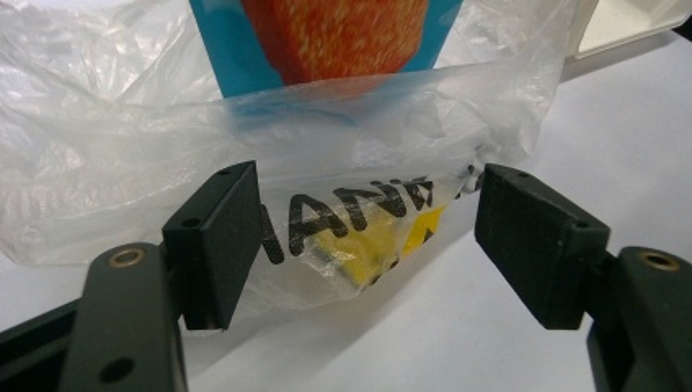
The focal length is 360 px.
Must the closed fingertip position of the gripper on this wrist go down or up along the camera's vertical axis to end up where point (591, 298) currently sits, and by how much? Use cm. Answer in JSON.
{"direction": "down", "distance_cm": 1.9}

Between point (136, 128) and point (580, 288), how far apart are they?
22.8 cm

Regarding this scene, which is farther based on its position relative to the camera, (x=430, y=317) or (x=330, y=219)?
(x=430, y=317)

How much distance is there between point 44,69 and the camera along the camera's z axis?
0.23m

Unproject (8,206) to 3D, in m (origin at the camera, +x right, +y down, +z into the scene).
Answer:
(-0.167, 0.005, 0.174)

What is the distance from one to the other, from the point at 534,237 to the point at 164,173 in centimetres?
18.5

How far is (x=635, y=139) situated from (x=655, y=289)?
32.2cm

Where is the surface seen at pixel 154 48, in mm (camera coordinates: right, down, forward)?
(-142, -109, 260)

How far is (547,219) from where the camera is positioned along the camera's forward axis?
7.9cm

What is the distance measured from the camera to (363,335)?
0.17 meters

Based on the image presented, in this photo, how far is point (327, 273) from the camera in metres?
0.15

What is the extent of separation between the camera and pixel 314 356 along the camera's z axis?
166mm

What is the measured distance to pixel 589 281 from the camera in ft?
0.24

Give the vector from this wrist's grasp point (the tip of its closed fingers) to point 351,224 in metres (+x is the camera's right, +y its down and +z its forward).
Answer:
(-0.007, 0.010, 0.041)

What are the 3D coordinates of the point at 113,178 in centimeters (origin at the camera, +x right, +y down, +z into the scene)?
(-12.6, -1.0, 19.1)

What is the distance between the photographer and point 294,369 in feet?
0.53

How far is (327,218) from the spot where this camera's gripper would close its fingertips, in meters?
0.04

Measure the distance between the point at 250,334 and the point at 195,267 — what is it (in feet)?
0.34

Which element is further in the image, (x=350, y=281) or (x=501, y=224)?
(x=350, y=281)

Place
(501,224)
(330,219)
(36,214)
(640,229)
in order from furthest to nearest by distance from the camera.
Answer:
(640,229), (36,214), (330,219), (501,224)

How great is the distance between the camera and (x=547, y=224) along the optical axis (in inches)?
3.10

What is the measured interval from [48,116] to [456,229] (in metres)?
0.25

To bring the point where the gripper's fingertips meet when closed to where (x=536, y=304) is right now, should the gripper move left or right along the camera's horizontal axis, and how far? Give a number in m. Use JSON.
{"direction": "right", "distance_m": 0.035}

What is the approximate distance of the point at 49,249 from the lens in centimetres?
16.9

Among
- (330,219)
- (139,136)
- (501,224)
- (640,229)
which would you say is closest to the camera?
(501,224)

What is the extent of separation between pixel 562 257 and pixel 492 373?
12.8 centimetres

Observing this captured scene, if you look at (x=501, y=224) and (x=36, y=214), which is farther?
(x=36, y=214)
